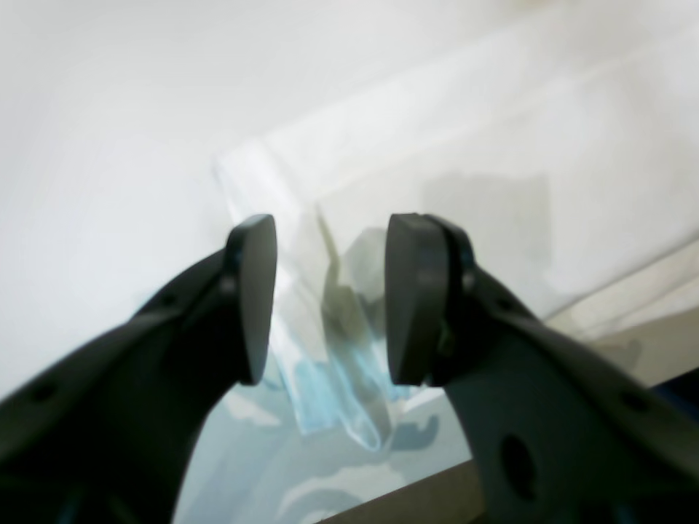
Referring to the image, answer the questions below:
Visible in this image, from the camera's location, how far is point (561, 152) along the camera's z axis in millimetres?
164

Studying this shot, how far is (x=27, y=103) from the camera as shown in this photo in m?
0.135

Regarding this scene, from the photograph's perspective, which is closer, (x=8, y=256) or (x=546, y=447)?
(x=546, y=447)

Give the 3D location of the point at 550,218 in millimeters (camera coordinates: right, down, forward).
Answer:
(86, -19, 171)

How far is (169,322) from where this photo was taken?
0.075m

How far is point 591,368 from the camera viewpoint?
0.064 m

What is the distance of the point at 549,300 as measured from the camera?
0.180 metres

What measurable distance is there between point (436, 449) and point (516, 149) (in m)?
0.144

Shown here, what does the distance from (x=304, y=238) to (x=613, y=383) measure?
0.383ft

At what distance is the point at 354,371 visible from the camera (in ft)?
0.570

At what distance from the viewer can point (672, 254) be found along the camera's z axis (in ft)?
0.601

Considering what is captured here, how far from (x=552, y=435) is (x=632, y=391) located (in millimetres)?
14

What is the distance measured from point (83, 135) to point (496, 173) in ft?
0.514

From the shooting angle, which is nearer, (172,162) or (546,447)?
(546,447)

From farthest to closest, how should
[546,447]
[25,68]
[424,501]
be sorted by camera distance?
[424,501], [25,68], [546,447]

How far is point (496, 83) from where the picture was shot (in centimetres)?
15.4

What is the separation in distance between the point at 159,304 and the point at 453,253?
6.4 cm

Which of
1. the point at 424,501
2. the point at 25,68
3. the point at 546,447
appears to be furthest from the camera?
the point at 424,501

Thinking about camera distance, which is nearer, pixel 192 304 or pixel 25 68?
pixel 192 304

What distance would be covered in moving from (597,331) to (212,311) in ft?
0.591

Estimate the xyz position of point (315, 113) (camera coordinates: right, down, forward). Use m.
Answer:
(-0.013, -0.056, 0.148)

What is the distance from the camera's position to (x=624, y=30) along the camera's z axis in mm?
156

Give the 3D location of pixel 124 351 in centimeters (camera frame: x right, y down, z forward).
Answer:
(-3.8, 1.5, 6.5)
